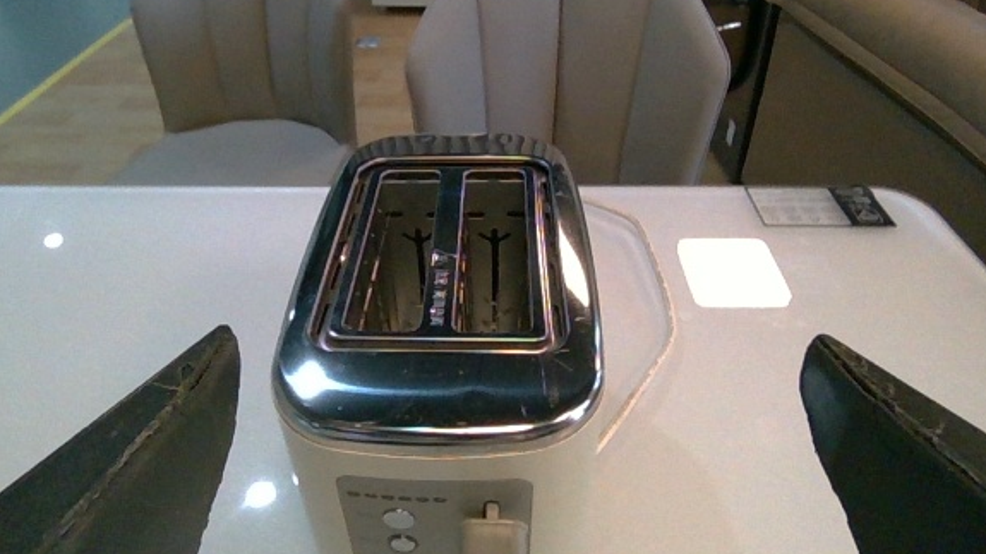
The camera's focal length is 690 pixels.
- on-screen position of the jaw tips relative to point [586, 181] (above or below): below
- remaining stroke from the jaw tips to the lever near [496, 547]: 11 centimetres
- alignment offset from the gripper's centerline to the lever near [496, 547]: right: 1 centimetre, down: 21 centimetres
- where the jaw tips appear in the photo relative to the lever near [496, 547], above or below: above
